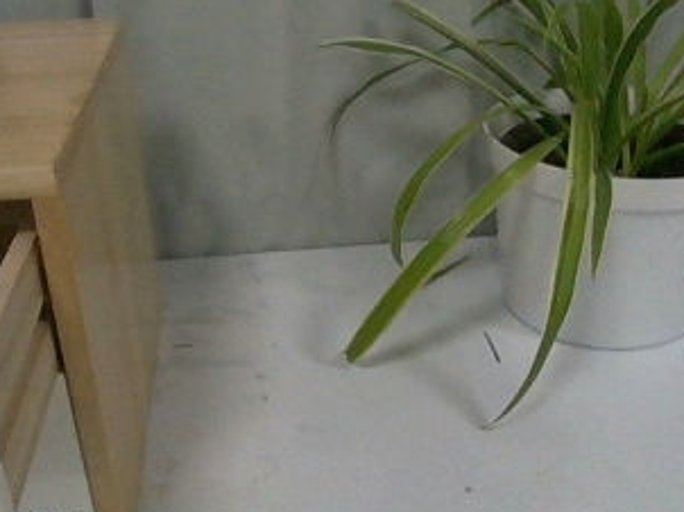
Query: Straight-line distance, the surface at 191,82 to the surface at 91,96? In mm, please.
Result: roughly 221 millimetres
Query: Is the surface at 57,492 less than 1000 millimetres out from the lens?
Result: yes
Query: Camera distance of the surface at 191,82? In mm, please.
Result: roughly 642 millimetres
Query: distance from camera to the surface at 270,306? In mm, please.
Result: roughly 658 millimetres
Query: Estimate the camera's range to the surface at 91,96. In mm, please.
Result: roughly 426 millimetres
